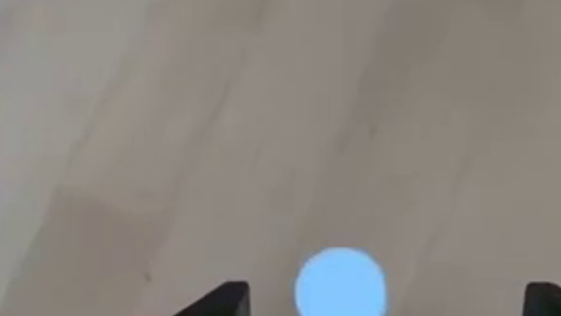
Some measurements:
Query: Which of the white-capped bottle @ 341,295 and the point at 43,108 is at the front, depth-wise? Tell me briefly.
Result: That would be the white-capped bottle @ 341,295.
Query: From this vantage point, how far off is the point at 295,8 in millimetres? Roughly is fine. Tell me briefly.
Result: 266 mm, roughly.
Query: From where this photo was taken, how far away is the point at 516,225 in millimetres? Roughly is fine. Tell me briefly.
Result: 237 mm from the camera.
Query: Is the separation between the point at 320,50 and the camera under 400 mm? Reply YES or NO.
Result: YES
